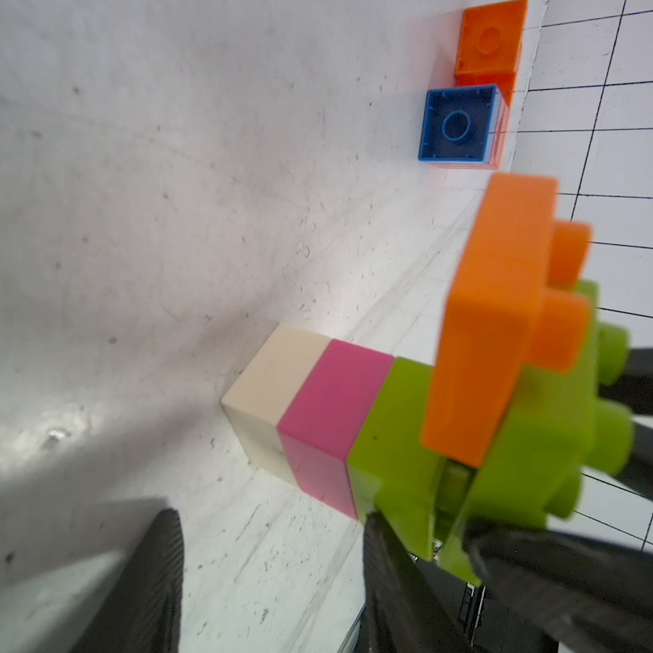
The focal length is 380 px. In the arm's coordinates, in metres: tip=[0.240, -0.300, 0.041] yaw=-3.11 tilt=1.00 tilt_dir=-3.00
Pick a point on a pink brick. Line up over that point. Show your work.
Pink brick: pixel (321, 424)
Where the gripper would land: (206, 487)
Gap right in the image ≈ 0.011 m
Gap up in the image ≈ 0.025 m
Image right, in the arm's axes = (cos(yaw), sin(yaw)) = (cos(-3.11), sin(-3.11)) = (-1.000, -0.032)
Image up, in the arm's axes = (-sin(yaw), cos(yaw)) = (0.032, -1.000)
Move = gap right × image right + gap up × image up = 0.011 × (-1.000, -0.032) + 0.025 × (0.032, -1.000) = (-0.010, -0.025) m
Goal = tip + move = (0.240, -0.300) + (-0.010, -0.025) = (0.230, -0.325) m
Distance to move = √((-0.010)² + (-0.025)²) = 0.027 m
Lined up already (within 0.02 m)? 0.027 ≥ 0.02, so no
